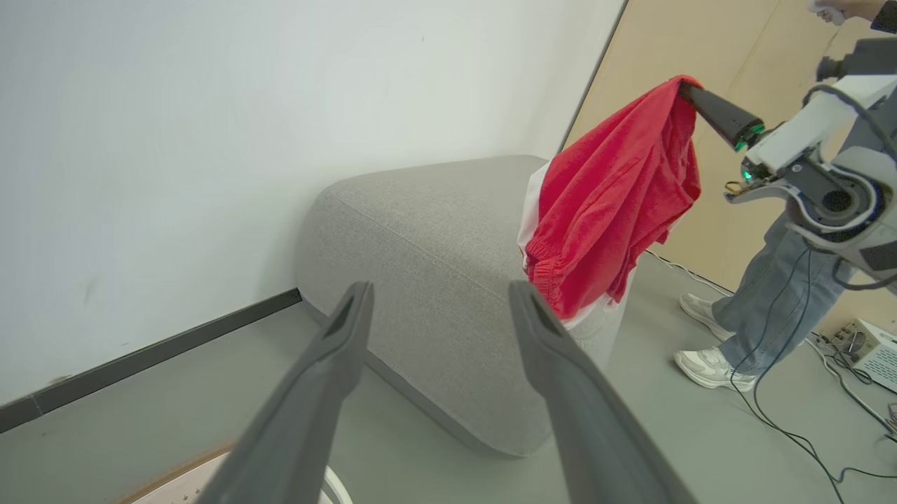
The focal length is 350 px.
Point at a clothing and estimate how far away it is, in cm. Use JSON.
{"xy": [621, 186], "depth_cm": 27.5}
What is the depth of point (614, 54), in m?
1.527
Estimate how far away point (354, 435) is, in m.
0.567
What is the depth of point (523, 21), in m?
0.913
